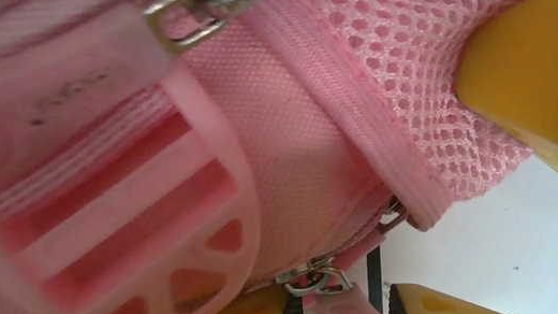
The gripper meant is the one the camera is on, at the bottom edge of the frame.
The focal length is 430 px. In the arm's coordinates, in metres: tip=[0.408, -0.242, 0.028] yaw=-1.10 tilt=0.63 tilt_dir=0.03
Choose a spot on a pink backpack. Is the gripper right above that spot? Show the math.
Pink backpack: pixel (228, 60)
Spot straight below the gripper: (335, 295)
Gap right in the picture ≈ -0.027 m
Gap up in the picture ≈ 0.045 m
Picture right, in the arm's axes = (cos(yaw), sin(yaw)) = (cos(-1.10), sin(-1.10)) = (0.454, -0.891)
Picture up, in the arm's axes = (-sin(yaw), cos(yaw)) = (0.891, 0.454)
Move = gap right × picture right + gap up × picture up = -0.027 × (0.454, -0.891) + 0.045 × (0.891, 0.454) = (0.028, 0.044) m
New position = tip + move = (0.408, -0.242) + (0.028, 0.044) = (0.436, -0.198) m
Length of the move = √(0.028² + 0.044²) = 0.052 m
Lined up (within 0.02 m)? 0.052 ≥ 0.02, so no
